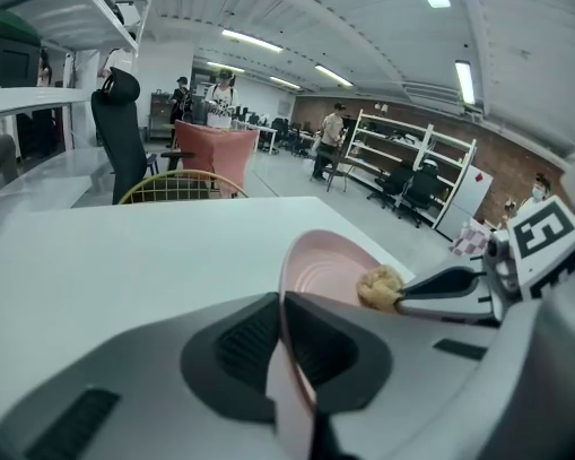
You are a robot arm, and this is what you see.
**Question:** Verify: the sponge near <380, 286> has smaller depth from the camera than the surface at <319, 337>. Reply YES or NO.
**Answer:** NO

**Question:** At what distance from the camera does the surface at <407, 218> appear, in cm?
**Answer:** The surface at <407, 218> sits about 323.8 cm away.

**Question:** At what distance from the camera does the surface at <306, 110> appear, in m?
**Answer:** 5.112 m from the camera.

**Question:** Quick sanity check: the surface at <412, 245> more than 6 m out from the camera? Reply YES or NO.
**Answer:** NO

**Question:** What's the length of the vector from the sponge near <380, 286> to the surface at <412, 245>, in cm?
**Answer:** About 285.4 cm.

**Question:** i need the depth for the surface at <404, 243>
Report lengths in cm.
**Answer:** Roughly 234.1 cm from the viewpoint.

